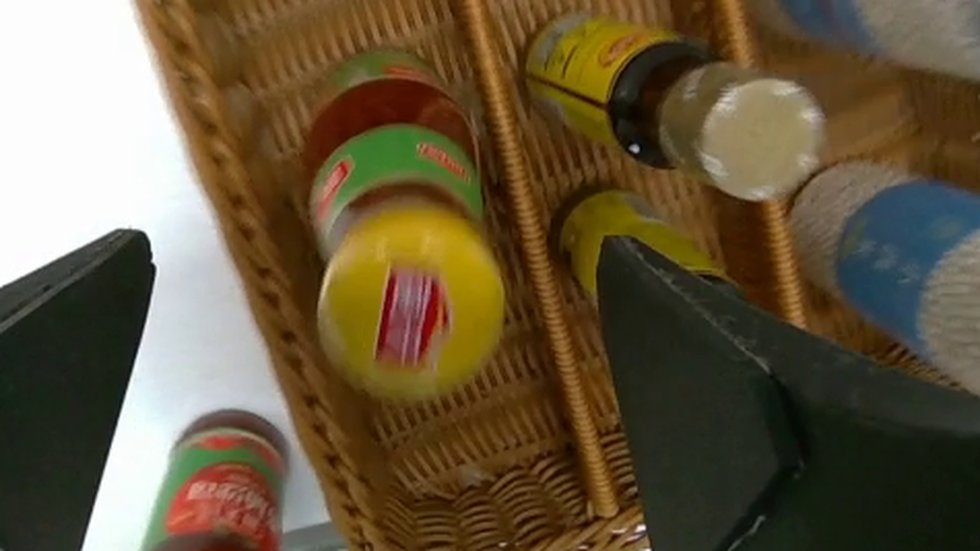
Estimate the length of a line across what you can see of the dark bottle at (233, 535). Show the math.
True size ≈ 4.7 cm
Endpoints: (152, 525), (279, 542)
Size in pixels = √((279 - 152)² + (542 - 525)²) = 128 px
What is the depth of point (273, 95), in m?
0.32
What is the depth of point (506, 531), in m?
0.34
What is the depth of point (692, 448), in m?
0.10
